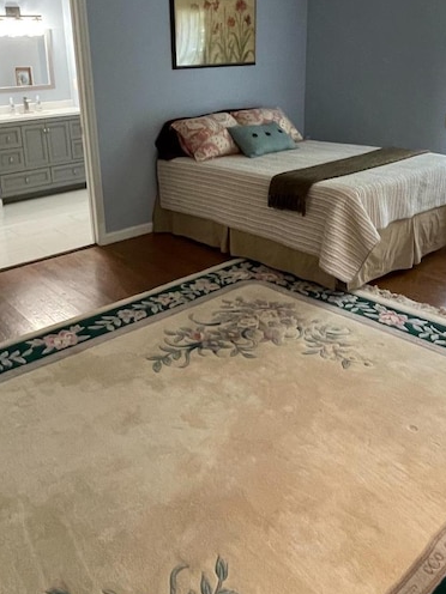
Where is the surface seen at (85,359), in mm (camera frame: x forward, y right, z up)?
(2511, -672, -297)

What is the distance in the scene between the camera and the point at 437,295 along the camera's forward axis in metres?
3.18

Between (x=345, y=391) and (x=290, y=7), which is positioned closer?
(x=345, y=391)

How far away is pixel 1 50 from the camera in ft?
16.5

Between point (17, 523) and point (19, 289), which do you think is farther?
point (19, 289)

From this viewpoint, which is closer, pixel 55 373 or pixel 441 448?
pixel 441 448

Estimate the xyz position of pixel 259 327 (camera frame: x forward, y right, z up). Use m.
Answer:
(2.80, 0.18, -0.15)

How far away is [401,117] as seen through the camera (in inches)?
174

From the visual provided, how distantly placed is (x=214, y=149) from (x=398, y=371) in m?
2.21

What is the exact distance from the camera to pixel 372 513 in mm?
1778

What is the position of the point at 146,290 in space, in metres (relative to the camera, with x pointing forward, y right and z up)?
(3.23, -0.49, 0.05)

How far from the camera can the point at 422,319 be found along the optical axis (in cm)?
289

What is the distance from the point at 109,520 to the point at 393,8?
432 centimetres

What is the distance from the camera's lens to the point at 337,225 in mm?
2998

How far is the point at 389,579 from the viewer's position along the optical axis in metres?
1.59

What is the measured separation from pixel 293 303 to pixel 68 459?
1.57m

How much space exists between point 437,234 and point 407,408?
1907 millimetres

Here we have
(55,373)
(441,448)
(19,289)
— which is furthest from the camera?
(19,289)

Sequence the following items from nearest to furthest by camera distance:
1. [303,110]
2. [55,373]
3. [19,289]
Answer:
[55,373] < [19,289] < [303,110]

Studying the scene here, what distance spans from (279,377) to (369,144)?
314 cm

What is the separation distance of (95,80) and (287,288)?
2.02m

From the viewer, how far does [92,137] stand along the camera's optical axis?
3634mm

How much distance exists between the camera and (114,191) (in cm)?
393
